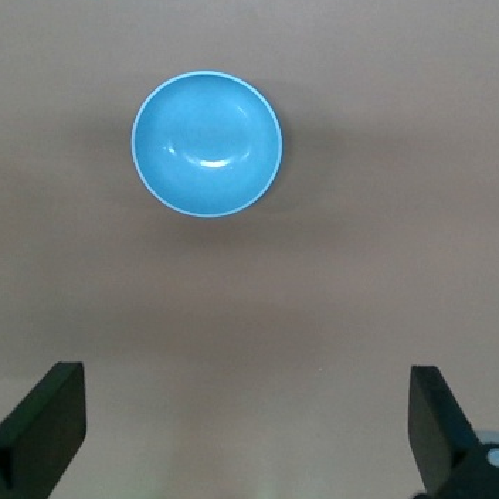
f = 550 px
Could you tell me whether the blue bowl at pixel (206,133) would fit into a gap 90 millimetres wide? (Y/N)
N
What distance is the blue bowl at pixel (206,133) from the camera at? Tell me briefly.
Its depth is about 535 millimetres.
